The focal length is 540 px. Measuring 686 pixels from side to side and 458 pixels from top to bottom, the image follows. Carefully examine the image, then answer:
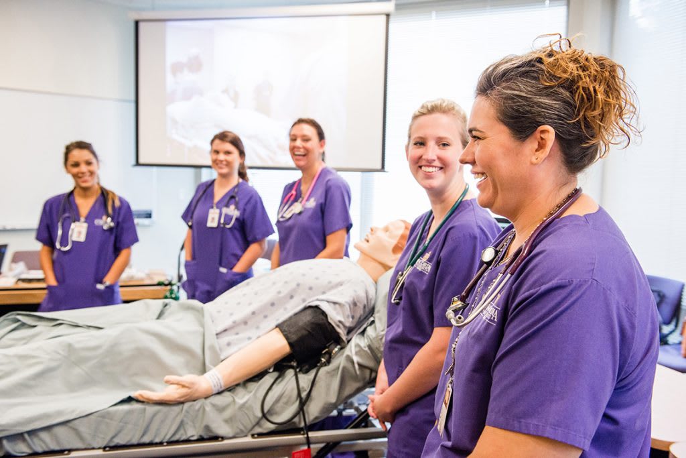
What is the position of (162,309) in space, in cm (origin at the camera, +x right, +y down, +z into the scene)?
(-70, 31, 209)

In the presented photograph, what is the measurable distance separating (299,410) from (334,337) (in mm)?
269

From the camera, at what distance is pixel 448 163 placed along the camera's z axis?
1426 mm

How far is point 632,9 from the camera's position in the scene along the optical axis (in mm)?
3566

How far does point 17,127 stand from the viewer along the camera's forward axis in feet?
14.0

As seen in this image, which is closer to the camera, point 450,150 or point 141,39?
point 450,150

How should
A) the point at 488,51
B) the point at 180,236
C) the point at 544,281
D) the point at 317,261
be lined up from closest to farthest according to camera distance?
the point at 544,281 → the point at 317,261 → the point at 488,51 → the point at 180,236

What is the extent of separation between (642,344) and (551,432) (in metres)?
0.19

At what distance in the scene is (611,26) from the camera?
3.78m

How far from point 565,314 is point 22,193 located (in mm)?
4595

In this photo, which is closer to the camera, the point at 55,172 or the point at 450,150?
the point at 450,150

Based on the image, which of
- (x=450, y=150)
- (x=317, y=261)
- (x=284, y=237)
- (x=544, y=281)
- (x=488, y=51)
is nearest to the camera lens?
(x=544, y=281)

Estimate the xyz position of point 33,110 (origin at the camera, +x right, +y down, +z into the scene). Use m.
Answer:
(-2.47, -0.95, 4.34)

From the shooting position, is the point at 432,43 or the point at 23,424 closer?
the point at 23,424

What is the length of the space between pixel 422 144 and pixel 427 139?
0.02 m

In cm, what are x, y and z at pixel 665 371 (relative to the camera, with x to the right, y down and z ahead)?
(100, 44, 168)

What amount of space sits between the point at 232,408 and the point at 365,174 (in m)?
3.28

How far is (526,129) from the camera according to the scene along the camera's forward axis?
2.64 ft

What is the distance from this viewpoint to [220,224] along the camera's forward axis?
3.09m

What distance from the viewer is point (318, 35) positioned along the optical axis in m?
4.25

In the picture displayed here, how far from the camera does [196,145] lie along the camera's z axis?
4.51 metres

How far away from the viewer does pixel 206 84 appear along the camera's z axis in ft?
14.7

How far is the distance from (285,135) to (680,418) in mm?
3570
